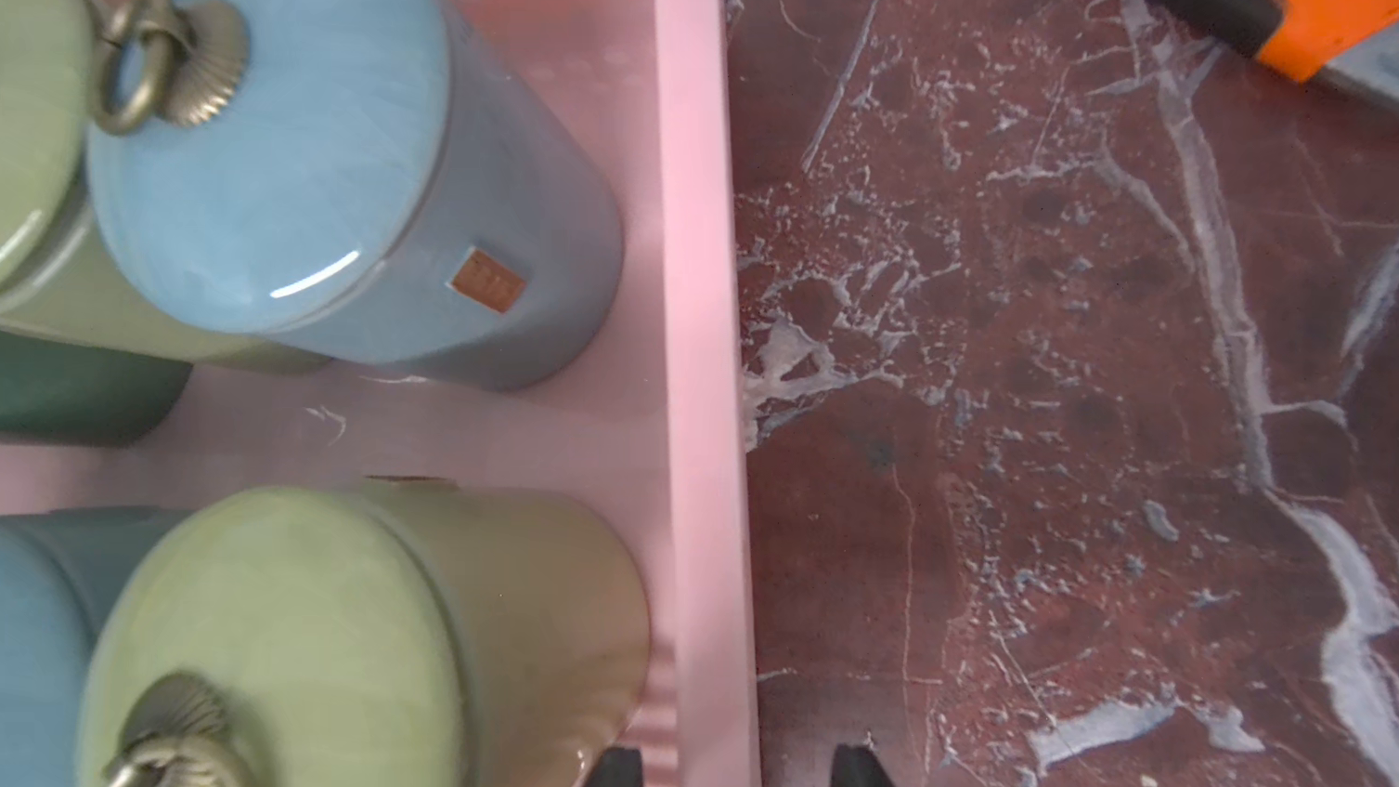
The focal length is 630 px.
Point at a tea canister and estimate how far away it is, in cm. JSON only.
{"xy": [348, 195], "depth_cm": 10.4}
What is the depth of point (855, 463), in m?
0.171
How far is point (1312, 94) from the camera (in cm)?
15.4
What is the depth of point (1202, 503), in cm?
15.2
